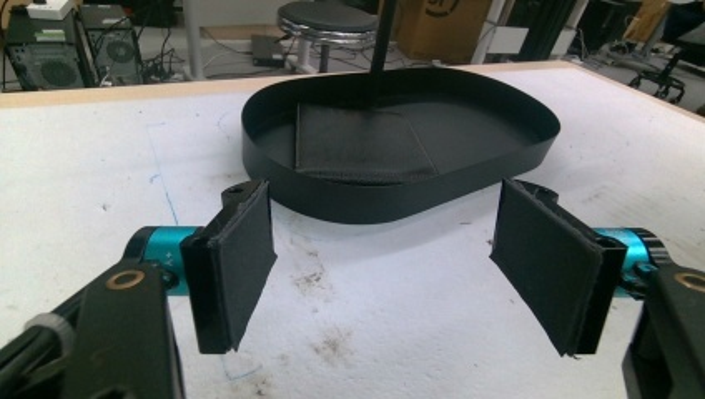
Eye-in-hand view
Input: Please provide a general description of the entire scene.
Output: Two black gripper jaws with teal fittings extend over a white work surface bearing some dark smudges and blue markings. Beyond them stands a black container holding a flat, dark, leather-like item. The background shows a cluttered room with a round stool, computer equipment and a cardboard box.
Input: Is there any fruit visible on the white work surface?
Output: No, there is no fruit visible on the white work surface.
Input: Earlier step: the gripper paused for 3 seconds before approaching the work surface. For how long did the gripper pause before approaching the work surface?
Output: The gripper paused for 3 seconds.
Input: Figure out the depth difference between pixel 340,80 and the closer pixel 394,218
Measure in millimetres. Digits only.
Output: 95
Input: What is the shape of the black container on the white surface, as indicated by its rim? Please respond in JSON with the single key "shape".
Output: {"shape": "oval"}
